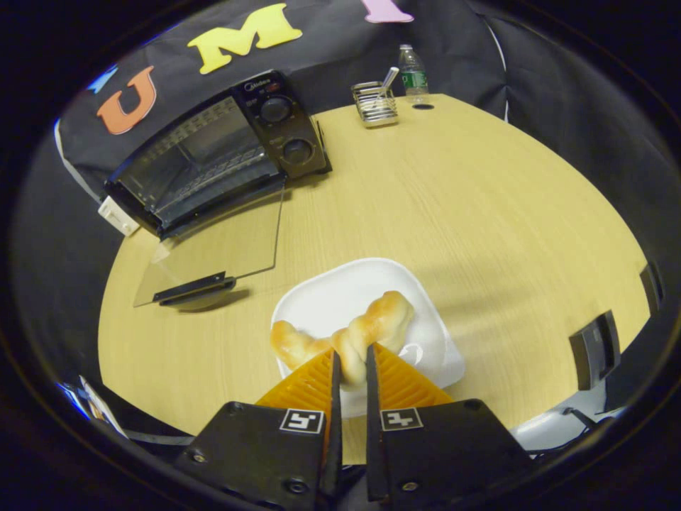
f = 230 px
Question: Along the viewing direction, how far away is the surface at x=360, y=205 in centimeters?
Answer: 25.6

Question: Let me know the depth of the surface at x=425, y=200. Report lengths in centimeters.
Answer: 23.5

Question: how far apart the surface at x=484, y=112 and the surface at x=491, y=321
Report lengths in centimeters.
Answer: 51.9

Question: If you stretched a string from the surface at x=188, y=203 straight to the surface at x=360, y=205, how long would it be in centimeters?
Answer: 29.4

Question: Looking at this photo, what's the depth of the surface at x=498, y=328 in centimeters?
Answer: 14.2

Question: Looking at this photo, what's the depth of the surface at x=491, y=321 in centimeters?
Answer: 14.7

